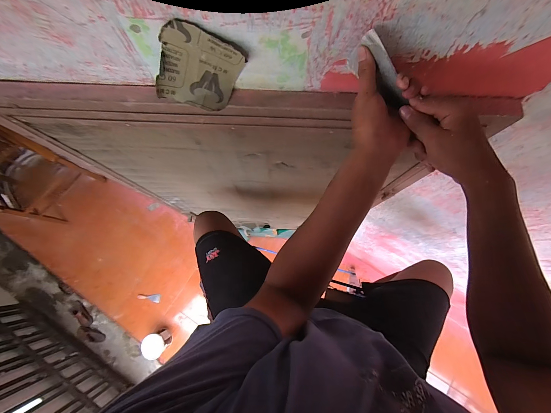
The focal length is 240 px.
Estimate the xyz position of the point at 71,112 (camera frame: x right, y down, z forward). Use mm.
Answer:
(-373, -172, 444)

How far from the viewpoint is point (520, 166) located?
0.503m

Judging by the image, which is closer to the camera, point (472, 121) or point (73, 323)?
point (472, 121)

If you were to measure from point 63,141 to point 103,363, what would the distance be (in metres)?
2.272

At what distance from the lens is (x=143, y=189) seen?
939 mm

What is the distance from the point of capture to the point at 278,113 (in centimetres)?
40.5

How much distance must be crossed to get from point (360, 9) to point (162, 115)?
351mm

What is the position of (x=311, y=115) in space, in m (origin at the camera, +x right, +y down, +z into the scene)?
(0.061, -0.153, 0.411)

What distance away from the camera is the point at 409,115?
1.014 feet

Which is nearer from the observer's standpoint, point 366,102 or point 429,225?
point 366,102

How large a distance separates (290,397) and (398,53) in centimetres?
40.6

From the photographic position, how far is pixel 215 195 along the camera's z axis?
1018 mm

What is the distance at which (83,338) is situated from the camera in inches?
82.81

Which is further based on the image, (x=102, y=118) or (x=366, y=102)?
(x=102, y=118)

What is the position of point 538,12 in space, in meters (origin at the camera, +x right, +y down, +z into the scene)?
(0.286, -0.211, 0.264)

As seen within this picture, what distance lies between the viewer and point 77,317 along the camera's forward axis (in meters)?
2.115

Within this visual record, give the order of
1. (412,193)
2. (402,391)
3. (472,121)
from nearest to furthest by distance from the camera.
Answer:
(402,391), (472,121), (412,193)

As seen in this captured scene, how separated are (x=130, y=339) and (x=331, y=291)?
7.047ft

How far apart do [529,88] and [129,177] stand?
0.970 m

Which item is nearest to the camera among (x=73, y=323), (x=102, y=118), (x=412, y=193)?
(x=102, y=118)

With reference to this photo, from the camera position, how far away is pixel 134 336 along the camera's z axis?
6.960ft

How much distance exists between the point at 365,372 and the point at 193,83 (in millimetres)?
442

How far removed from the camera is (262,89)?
409 mm
